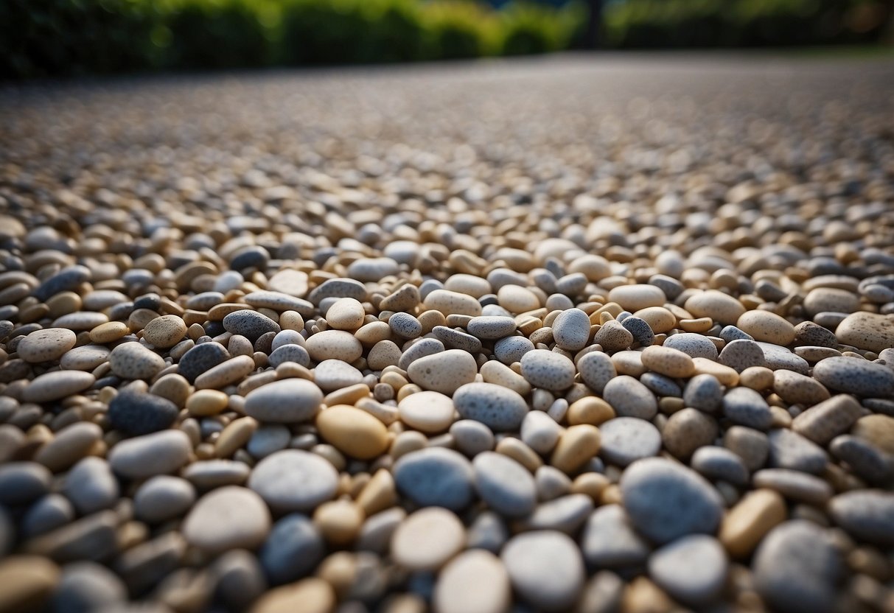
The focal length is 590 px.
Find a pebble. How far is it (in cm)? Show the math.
Position in the image: (668, 500)
Endpoints: (620, 481), (720, 520)
Apparent size = √((720 − 620)² + (520 − 481)²) = 107 px
Physical size ≈ 3.1 cm
Distance from the camera = focal length × physical size / apparent size = 590 × 3.1 / 107 = 17.1 cm
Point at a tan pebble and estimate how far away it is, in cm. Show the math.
Position in the image: (353, 432)
Endpoints: (317, 415), (387, 447)
Apparent size = √((387 − 317)² + (447 − 415)²) = 77 px
Physical size ≈ 2.5 cm
Distance from the camera = focal length × physical size / apparent size = 590 × 2.5 / 77 = 19.2 cm
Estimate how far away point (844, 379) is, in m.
0.21
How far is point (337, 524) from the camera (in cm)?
16.3
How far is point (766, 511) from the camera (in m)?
0.17
